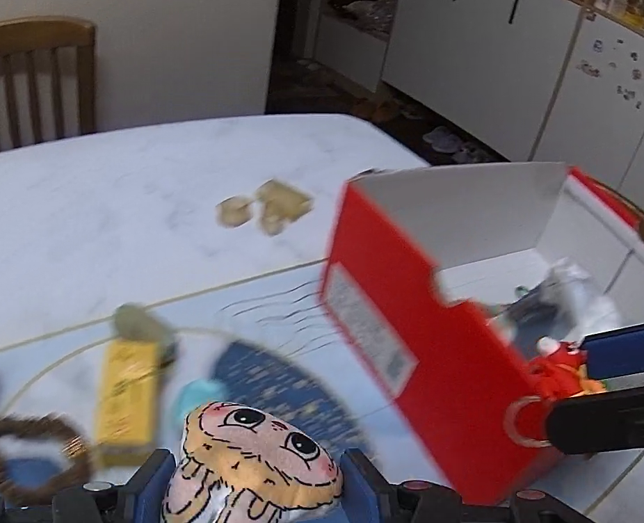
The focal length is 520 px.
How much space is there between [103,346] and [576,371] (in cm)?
29.1

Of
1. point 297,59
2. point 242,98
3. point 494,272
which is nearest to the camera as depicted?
point 494,272

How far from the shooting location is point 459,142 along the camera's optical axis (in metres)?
2.483

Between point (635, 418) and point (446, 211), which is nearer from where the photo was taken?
point (635, 418)

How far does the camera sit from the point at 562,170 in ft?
1.556

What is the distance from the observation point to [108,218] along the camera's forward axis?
0.443 metres

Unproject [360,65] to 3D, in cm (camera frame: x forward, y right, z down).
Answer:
(282.0, 23.8, -111.5)

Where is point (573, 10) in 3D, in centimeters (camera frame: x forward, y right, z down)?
(171.5, 100.6, -101.5)

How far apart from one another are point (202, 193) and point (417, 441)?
1.015 feet

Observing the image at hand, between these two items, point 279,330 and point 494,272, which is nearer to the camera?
point 279,330

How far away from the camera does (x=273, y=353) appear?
35.7 cm

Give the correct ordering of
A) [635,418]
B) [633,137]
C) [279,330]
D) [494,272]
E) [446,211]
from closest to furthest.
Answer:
[635,418], [279,330], [446,211], [494,272], [633,137]

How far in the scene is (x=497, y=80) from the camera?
2.122 m

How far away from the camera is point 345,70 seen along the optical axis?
2.935 metres

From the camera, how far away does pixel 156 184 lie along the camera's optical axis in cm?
49.6

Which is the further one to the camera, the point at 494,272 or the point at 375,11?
the point at 375,11

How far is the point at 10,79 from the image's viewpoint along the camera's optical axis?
95.4cm

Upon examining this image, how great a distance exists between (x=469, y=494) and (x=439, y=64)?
2404mm

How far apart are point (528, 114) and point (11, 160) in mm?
2042

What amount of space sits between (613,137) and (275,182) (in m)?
1.752

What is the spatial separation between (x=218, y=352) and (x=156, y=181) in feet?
0.755

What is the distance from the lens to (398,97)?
2.756 metres

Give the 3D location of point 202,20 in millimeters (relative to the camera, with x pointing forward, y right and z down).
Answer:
(1205, -283, -623)
